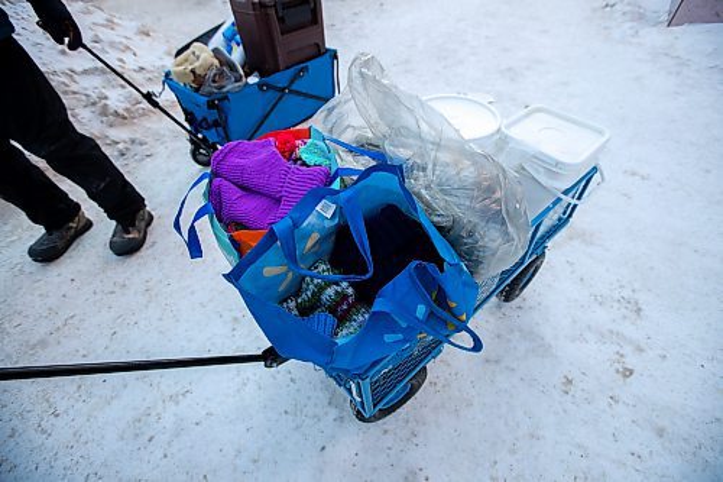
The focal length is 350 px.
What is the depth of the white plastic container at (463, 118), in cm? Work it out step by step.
Endpoints: (433, 95), (492, 150)
Physical size ≈ 20.8 cm
Size in pixels = sqrt((492 - 433)^2 + (150 - 95)^2) = 81 px
Depth = focal length * physical size / size in pixels = 350 * 20.8 / 81 = 89.9 cm
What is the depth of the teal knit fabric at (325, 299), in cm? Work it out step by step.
Endpoints: (302, 280), (360, 327)
Physical size ≈ 14.5 cm
Size in pixels = sqrt((360 - 302)^2 + (327 - 280)^2) = 75 px
Depth = focal length * physical size / size in pixels = 350 * 14.5 / 75 = 67.7 cm
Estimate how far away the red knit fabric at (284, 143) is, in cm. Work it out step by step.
Endpoints: (257, 138), (309, 138)
Physical size ≈ 12.9 cm
Size in pixels = 309 - 257 = 52 px
Depth = focal length * physical size / size in pixels = 350 * 12.9 / 52 = 86.8 cm
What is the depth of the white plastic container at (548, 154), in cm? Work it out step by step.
Endpoints: (503, 122), (596, 165)
Physical size ≈ 25.2 cm
Size in pixels = sqrt((596 - 503)^2 + (165 - 122)^2) = 102 px
Depth = focal length * physical size / size in pixels = 350 * 25.2 / 102 = 86.5 cm
